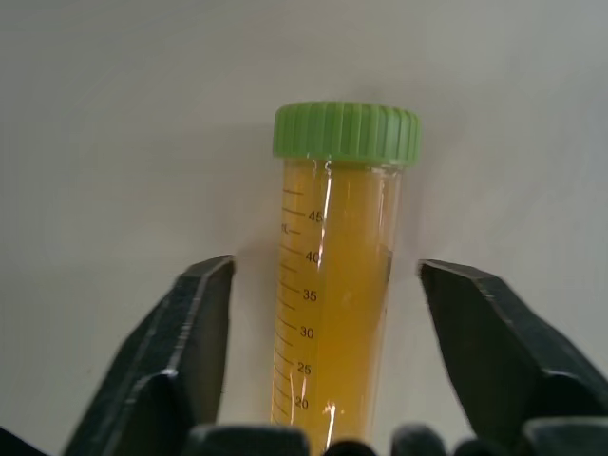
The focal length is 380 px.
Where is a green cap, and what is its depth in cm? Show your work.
Pixel: (324, 130)
Opposite edges: (274, 127), (419, 137)
Apparent span = √((419 - 274)² + (137 - 127)²) = 145 px
Actual span ≈ 3.5 cm
Distance = focal length · actual span / apparent span = 380 · 3.5 / 145 = 9.2 cm
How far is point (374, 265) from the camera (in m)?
0.091
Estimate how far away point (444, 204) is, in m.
0.109
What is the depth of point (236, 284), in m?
0.116
